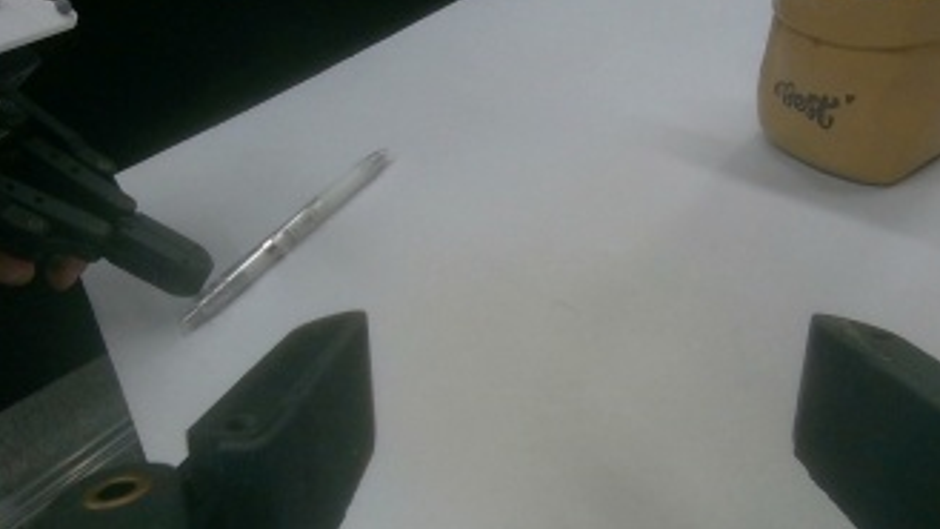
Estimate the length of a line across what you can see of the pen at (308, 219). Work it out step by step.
True span ≈ 14.7 cm
Opposite edges: (182, 325), (386, 155)
Span in pixels = √((386 - 182)² + (325 - 155)²) = 266 px
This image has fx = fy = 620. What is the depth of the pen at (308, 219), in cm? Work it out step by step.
Distance = focal length · true span / span in pixels = 620 · 14.7 / 266 = 34.3 cm
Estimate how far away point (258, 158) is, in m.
0.41
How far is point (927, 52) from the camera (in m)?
0.21
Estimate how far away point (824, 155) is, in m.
0.25
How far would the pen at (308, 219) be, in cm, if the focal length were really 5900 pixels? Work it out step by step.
Distance = focal length · true span / span in pixels = 5900 · 14.7 / 266 = 326.1 cm
